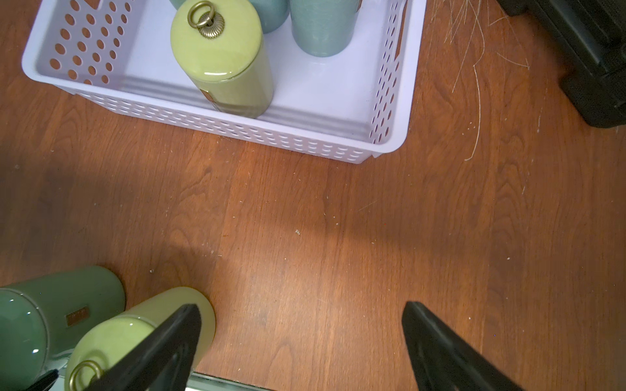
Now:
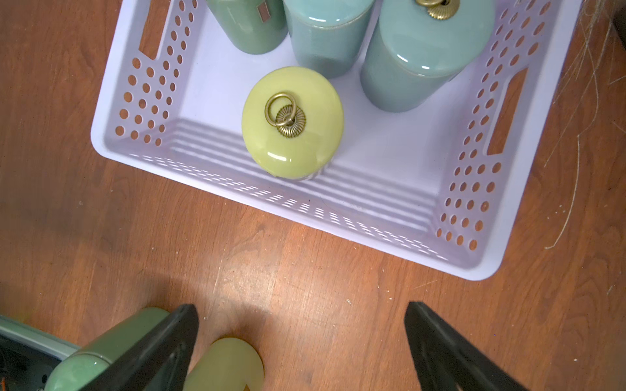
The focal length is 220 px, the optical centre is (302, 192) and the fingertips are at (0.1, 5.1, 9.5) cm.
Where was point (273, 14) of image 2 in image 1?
out of view
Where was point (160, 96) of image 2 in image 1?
[103, 46]
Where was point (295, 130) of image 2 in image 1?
[215, 31]
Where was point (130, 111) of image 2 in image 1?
[67, 48]
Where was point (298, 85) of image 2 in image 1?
out of view
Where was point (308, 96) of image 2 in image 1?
[225, 4]
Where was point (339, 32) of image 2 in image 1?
out of view
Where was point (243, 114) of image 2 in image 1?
[172, 30]
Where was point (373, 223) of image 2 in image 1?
[314, 145]
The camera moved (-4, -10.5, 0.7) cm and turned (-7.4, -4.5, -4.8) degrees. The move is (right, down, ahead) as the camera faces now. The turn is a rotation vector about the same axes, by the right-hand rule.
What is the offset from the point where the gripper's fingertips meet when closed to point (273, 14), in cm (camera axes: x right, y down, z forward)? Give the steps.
Match in image 1: out of view, so can't triangulate
Estimated depth ≈ 20.5 cm
Right of the camera ≈ -2.7 cm
Down from the camera ≈ -15.5 cm
From the fingertips = (right, down, depth) − fingertips = (-2.7, -15.5, 20.5) − (0.1, 5.1, 9.5) = (-2.8, -20.6, 11.0) cm
Between the fingers? no
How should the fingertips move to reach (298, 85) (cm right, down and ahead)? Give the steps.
Match in image 1: out of view, so can't triangulate
Estimated depth ≈ 15.7 cm
Right of the camera ≈ -0.3 cm
Down from the camera ≈ -7.1 cm
From the fingertips = (right, down, depth) − fingertips = (-0.3, -7.1, 15.7) − (0.1, 5.1, 9.5) = (-0.4, -12.2, 6.2) cm
Between the fingers? no
